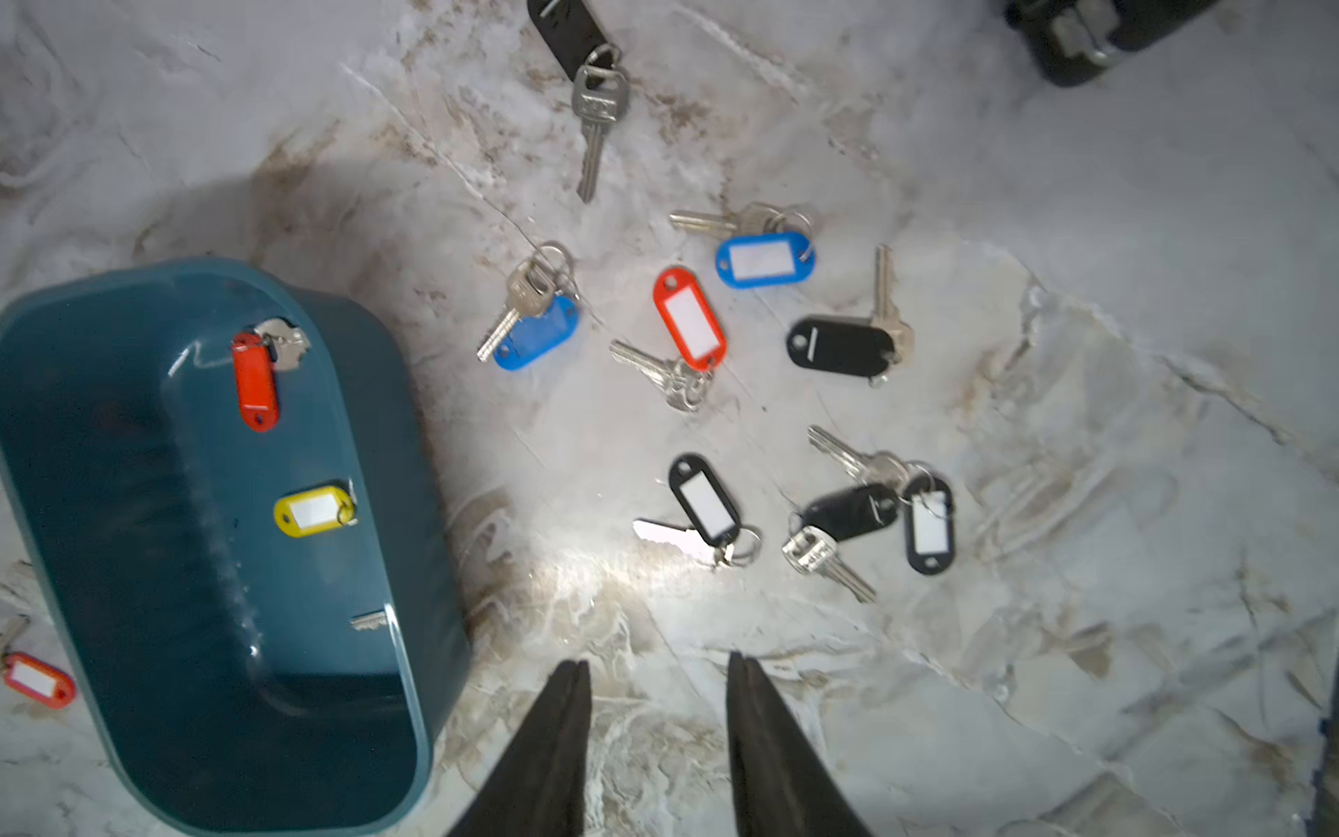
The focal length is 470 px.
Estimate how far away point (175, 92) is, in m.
0.23
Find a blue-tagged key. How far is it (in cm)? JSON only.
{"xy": [755, 259], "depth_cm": 20.8}
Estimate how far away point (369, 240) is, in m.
0.23
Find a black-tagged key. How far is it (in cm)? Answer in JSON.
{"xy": [694, 483], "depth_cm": 23.8}
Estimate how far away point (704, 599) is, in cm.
25.2
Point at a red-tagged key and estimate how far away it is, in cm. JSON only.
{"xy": [685, 312], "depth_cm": 22.4}
